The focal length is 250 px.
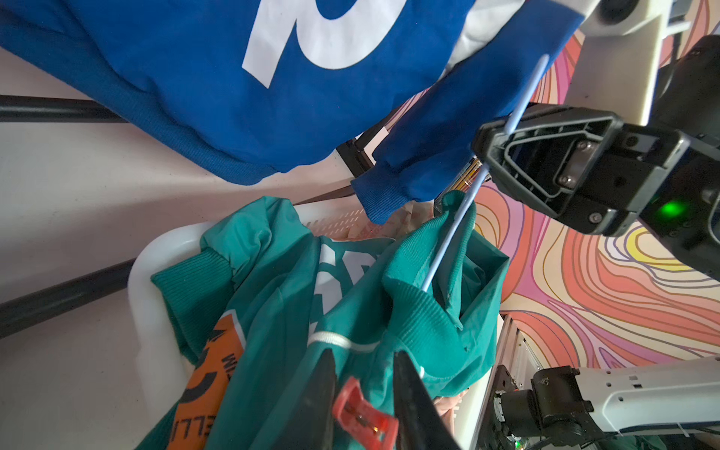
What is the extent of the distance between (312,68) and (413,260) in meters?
0.142

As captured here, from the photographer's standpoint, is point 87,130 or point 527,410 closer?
point 87,130

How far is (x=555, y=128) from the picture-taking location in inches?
6.25

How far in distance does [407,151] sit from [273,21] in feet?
0.438

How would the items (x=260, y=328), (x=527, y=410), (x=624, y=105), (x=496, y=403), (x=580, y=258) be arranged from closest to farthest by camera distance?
(x=260, y=328) < (x=624, y=105) < (x=527, y=410) < (x=496, y=403) < (x=580, y=258)

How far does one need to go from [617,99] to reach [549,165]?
0.057 metres

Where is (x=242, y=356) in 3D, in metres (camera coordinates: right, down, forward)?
(-0.065, 0.069, 0.137)

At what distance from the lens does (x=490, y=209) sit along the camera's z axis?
703 mm

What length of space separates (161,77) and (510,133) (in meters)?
0.223

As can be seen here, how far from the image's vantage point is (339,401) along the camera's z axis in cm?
9.2

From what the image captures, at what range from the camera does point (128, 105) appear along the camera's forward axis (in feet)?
0.593

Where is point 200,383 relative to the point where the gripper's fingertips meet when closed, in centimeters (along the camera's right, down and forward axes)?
(-8.4, 2.8, 3.5)

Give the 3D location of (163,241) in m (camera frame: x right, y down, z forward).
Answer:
(-0.124, 0.012, 0.157)

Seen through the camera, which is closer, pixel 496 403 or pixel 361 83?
pixel 361 83

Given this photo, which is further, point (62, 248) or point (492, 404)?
point (492, 404)

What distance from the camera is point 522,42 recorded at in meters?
0.160

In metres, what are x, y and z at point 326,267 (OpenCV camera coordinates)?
(-0.025, 0.030, 0.177)

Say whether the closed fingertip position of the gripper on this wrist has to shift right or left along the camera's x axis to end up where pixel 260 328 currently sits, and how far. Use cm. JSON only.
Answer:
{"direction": "left", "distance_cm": 5.8}

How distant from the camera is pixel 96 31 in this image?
0.140m

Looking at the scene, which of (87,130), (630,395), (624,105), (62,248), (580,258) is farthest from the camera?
(580,258)

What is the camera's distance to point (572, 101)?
0.627 feet

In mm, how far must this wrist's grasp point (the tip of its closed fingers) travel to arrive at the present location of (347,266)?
98

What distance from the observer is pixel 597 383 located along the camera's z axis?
0.366m

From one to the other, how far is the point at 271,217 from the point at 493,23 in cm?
19.8

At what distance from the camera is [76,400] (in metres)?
0.170

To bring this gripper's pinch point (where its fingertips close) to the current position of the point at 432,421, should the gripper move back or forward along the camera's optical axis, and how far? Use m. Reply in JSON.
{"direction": "back", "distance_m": 0.033}

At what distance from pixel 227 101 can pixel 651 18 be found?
0.894 feet
